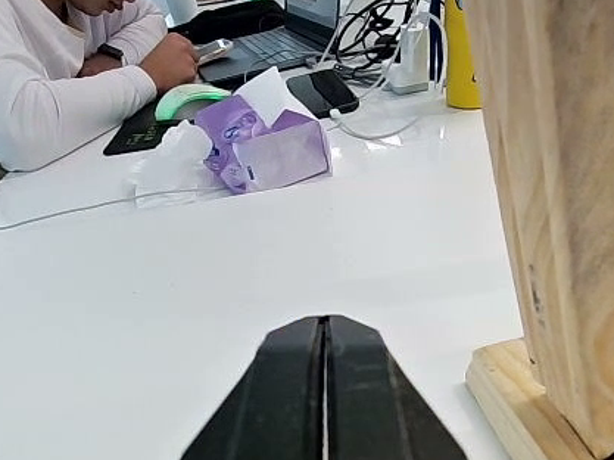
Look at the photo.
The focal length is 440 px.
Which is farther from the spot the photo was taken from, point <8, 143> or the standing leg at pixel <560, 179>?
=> point <8, 143>
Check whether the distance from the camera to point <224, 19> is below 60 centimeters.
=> nope
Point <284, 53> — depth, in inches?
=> 36.5 inches
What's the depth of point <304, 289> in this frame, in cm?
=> 31.7 centimeters
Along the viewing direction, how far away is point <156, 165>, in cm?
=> 48.7 centimeters
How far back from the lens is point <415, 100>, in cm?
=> 63.0 centimeters
